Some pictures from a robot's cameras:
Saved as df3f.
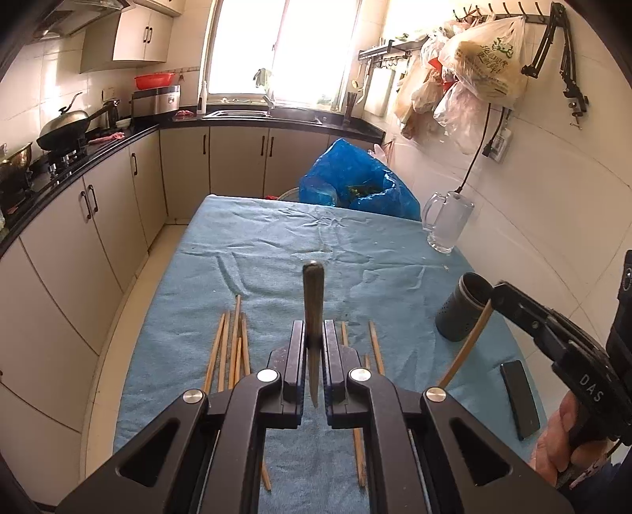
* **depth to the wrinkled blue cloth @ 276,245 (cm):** 47.3
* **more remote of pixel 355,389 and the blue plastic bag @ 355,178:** blue plastic bag @ 355,178
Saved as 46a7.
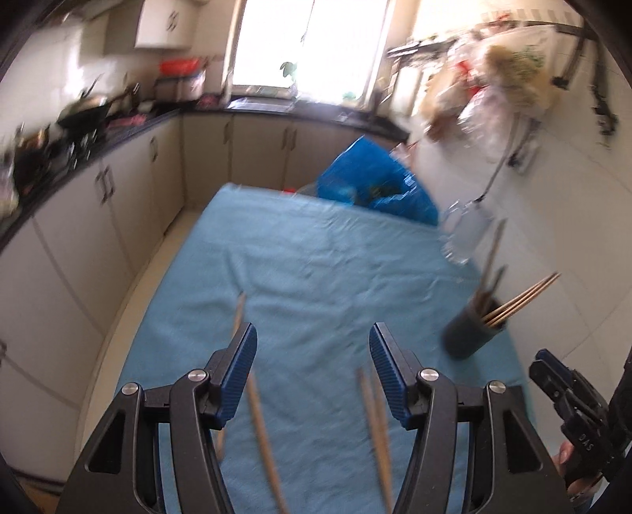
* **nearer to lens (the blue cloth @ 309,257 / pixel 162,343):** pixel 162,343
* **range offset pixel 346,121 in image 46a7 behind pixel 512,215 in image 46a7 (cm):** 77.2
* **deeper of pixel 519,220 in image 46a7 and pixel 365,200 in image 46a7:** pixel 365,200 in image 46a7
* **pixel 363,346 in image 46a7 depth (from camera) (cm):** 33.9
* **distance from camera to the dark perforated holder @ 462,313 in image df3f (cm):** 33.0
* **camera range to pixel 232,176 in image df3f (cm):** 144.0
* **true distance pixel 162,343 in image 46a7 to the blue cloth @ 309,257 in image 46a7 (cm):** 29.3
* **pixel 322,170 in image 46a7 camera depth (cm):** 147.3
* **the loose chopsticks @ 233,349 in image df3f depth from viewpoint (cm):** 29.1
